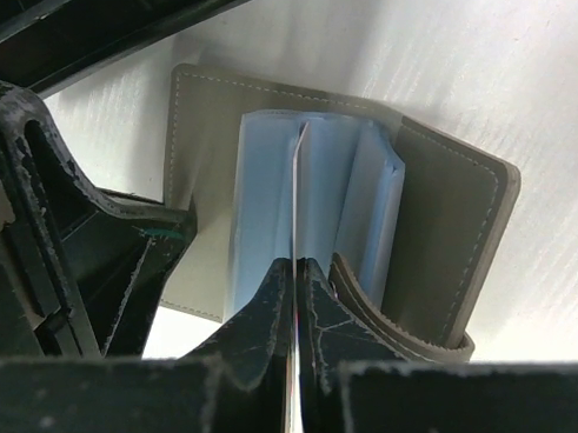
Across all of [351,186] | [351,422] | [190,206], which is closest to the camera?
[351,422]

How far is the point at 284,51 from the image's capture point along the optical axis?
0.18m

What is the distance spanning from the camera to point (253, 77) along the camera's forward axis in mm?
188

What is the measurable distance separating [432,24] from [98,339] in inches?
5.68

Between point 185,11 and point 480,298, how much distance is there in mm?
146

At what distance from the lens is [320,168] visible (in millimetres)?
161

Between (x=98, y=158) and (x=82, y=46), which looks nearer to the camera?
(x=82, y=46)

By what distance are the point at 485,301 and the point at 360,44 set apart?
10.7cm

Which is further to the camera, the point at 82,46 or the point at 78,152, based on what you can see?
the point at 78,152

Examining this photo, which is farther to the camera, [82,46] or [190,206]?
[190,206]

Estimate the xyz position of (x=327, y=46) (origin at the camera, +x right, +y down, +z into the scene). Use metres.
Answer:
(0.014, -0.060, 0.179)

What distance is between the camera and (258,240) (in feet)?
0.53

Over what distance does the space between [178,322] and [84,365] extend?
199mm

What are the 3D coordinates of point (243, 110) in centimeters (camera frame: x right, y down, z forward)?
(-1.7, -4.0, 18.9)

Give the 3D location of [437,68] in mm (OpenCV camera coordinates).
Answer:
(51, -51, 173)

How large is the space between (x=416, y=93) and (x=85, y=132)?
0.436 ft

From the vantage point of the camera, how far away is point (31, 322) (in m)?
0.11

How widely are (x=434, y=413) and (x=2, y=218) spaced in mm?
80

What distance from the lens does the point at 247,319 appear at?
97mm

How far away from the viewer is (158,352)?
235 millimetres

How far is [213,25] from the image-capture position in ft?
0.61

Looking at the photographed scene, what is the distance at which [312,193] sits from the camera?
15.8cm

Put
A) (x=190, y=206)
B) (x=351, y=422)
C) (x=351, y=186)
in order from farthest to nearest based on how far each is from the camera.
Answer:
(x=190, y=206) > (x=351, y=186) > (x=351, y=422)
